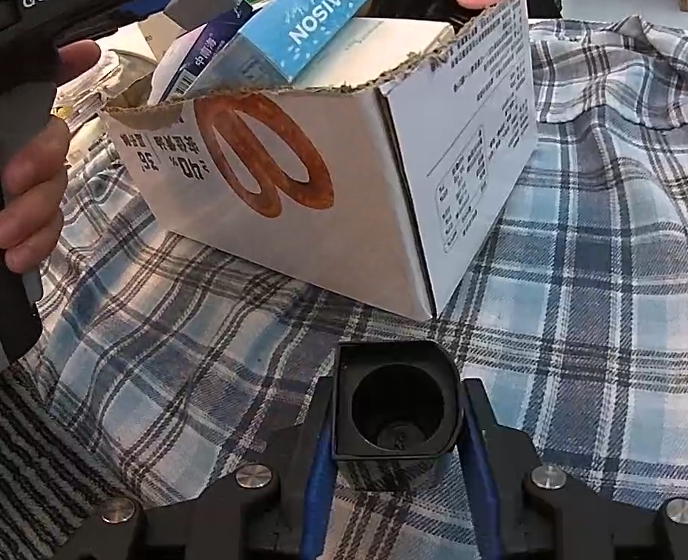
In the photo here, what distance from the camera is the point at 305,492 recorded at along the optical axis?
7.9 centimetres

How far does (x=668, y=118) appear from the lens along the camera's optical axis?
211mm

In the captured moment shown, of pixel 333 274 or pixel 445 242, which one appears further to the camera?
pixel 333 274

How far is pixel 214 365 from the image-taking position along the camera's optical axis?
0.644 feet

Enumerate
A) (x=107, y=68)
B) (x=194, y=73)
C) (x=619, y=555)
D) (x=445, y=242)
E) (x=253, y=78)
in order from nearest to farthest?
(x=619, y=555) → (x=253, y=78) → (x=445, y=242) → (x=194, y=73) → (x=107, y=68)

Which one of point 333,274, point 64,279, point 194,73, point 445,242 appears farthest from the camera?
point 64,279

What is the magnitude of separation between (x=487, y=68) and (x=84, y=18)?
0.140 meters

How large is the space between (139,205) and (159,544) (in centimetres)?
26.8

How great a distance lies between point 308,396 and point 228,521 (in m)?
0.101

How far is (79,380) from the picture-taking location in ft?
0.706

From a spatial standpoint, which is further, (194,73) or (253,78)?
(194,73)

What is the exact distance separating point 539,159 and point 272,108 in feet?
0.516

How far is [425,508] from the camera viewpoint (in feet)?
0.420

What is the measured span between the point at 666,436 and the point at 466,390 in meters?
0.076

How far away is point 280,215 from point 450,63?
0.289 ft

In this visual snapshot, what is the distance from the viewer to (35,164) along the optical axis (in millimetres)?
137

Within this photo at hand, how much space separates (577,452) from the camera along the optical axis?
12.2 cm

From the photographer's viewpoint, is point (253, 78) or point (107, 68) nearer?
point (253, 78)

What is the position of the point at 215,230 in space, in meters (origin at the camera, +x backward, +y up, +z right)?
(-0.233, 0.026, -0.068)

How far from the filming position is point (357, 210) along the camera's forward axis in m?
0.142

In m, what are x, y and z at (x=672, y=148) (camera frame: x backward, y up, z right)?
(-0.197, 0.073, 0.179)

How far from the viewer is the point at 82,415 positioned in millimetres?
199

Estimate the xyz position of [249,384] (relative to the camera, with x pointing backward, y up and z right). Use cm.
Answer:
(-18.3, -4.3, -4.0)
